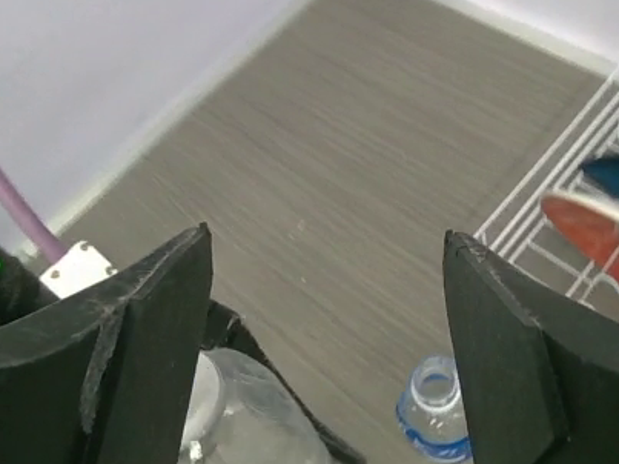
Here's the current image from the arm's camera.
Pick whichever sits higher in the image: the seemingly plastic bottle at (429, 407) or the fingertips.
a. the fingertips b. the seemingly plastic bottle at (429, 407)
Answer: a
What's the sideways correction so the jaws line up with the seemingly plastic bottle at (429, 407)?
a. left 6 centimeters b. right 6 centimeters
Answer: b
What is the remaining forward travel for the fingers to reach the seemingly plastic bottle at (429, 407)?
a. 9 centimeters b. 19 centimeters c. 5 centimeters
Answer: c
